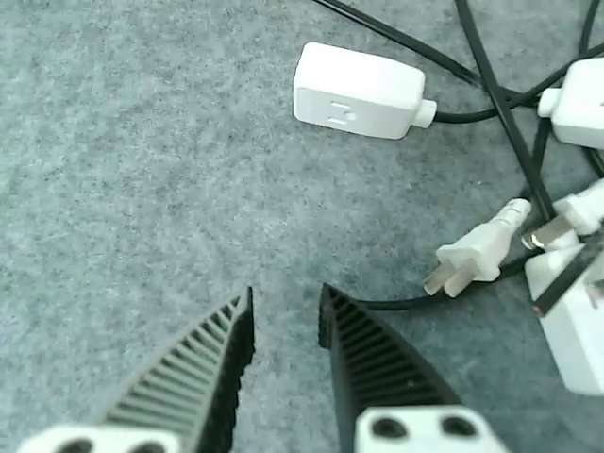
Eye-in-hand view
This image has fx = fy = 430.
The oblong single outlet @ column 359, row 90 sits 15cm from the camera.
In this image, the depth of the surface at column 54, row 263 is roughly 16cm.
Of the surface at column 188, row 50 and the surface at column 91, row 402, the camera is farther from the surface at column 188, row 50.
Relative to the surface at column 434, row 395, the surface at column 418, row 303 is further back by 7cm.
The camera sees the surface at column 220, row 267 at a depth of 16cm.
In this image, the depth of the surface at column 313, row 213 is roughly 16cm.
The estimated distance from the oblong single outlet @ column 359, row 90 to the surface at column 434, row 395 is 11cm.
